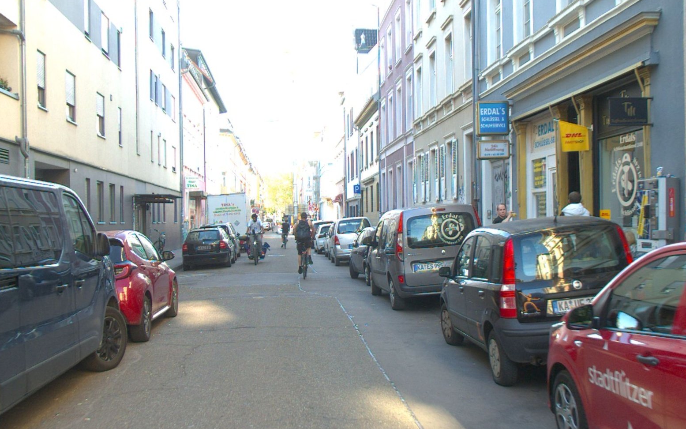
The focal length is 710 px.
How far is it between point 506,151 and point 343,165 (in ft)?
163

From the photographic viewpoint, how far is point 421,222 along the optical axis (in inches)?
490

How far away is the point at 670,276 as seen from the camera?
3.91 meters

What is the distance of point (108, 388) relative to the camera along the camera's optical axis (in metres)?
6.89

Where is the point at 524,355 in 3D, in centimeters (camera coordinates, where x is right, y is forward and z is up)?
(169, 669, -126)

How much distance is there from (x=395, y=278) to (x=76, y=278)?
705 cm

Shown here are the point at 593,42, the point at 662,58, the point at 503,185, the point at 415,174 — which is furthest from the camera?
the point at 415,174

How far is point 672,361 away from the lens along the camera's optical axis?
3614mm

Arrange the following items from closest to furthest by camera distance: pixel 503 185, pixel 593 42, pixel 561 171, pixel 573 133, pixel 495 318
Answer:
pixel 495 318 → pixel 593 42 → pixel 573 133 → pixel 561 171 → pixel 503 185

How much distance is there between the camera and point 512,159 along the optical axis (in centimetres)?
1743

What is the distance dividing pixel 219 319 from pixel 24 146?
790 cm

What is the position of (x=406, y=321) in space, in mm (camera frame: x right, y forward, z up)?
(1002, 11374, -1623)

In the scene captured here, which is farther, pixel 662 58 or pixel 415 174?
pixel 415 174

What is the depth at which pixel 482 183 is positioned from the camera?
2017 centimetres

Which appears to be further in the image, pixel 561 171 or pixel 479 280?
pixel 561 171

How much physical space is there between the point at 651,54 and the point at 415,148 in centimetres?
1992

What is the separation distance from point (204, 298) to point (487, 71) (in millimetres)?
9502

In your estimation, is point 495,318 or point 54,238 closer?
point 54,238

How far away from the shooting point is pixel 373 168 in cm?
4438

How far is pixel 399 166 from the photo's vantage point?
3470cm

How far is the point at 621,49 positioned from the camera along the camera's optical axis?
38.6ft

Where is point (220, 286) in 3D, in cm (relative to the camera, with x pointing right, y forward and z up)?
(-303, 1755, -170)

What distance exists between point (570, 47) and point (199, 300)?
880cm
